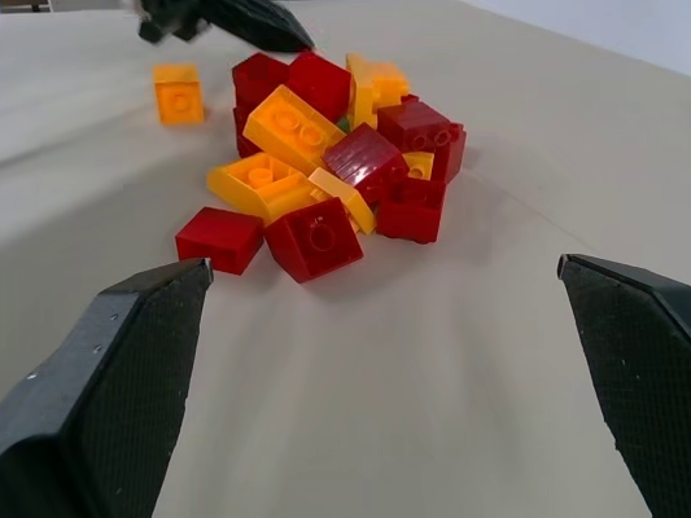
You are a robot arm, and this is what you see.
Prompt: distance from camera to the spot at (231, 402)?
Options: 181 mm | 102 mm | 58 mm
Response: 181 mm

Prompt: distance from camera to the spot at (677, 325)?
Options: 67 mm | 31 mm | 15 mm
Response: 67 mm

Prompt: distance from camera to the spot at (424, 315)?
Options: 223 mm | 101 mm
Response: 223 mm

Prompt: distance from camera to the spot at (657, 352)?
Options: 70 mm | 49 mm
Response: 70 mm

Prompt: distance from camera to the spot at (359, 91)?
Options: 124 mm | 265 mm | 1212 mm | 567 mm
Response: 265 mm

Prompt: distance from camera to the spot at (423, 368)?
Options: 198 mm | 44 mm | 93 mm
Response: 198 mm

